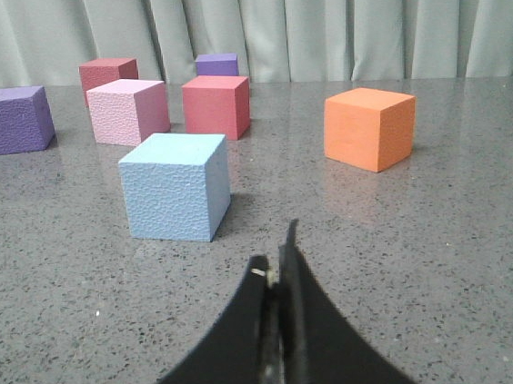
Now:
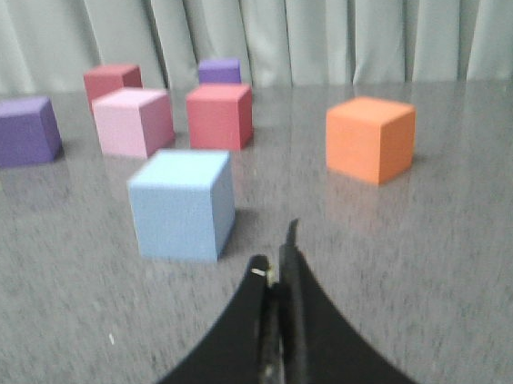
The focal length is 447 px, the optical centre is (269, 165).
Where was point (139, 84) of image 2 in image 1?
[135, 76]
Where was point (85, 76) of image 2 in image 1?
[81, 68]
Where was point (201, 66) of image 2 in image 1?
[198, 59]
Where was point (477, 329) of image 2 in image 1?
[480, 307]
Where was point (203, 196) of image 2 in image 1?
[197, 177]
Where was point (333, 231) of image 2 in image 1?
[330, 215]
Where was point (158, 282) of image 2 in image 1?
[149, 261]
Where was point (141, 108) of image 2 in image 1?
[136, 94]
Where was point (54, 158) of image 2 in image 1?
[46, 146]
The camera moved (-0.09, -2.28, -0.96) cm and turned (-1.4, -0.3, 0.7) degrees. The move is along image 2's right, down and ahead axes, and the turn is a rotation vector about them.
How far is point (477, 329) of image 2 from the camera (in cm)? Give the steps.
Match in image 1: (480, 307)
Lens distortion: small
Corrected for the turn = (480, 307) rotated by (1.4, 0.3, -0.7) degrees = (483, 293)
Disparity in y = 293 - 329 = -36 px
Pixels from centre = 293 - 165 = 128 px
Depth = (focal length * move down - pixels from centre * move ahead) / disparity = (447 * (-2.28) - 128 * (-0.96)) / (-36) = (-1019.16 - (-122.88)) / (-36) = -896.28 / (-36) = 24.9 cm
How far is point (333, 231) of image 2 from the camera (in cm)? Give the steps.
Match in image 1: (330, 215)
Lens distortion: small
Corrected for the turn = (330, 215) rotated by (1.4, 0.3, -0.7) degrees = (333, 203)
Disparity in y = 203 - 231 = -28 px
Pixels from centre = 203 - 165 = 38 px
Depth = (focal length * move down - pixels from centre * move ahead) / disparity = (447 * (-2.28) - 38 * (-0.96)) / (-28) = (-1019.16 - (-36.48)) / (-28) = -982.68 / (-28) = 35.1 cm
